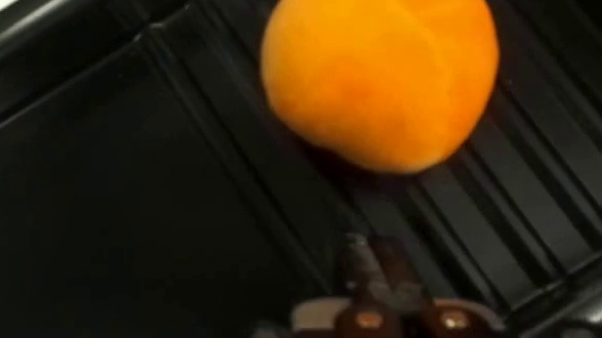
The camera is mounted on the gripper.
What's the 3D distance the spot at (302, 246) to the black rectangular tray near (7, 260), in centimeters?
The vector from the spot at (302, 246) to the black rectangular tray near (7, 260) has a length of 8.3 centimeters.
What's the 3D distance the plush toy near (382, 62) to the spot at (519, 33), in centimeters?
The vector from the plush toy near (382, 62) to the spot at (519, 33) has a length of 6.3 centimeters.
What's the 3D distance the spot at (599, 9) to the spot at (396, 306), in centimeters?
The vector from the spot at (599, 9) to the spot at (396, 306) has a length of 11.8 centimeters.
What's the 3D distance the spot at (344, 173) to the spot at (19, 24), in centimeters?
The vector from the spot at (344, 173) to the spot at (19, 24) has a length of 9.5 centimeters.
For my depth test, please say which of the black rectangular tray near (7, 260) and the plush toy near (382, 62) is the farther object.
Of the black rectangular tray near (7, 260) and the plush toy near (382, 62), the camera is farther from the black rectangular tray.
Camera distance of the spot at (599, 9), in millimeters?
The z-distance from the camera to the spot at (599, 9) is 212 millimeters.
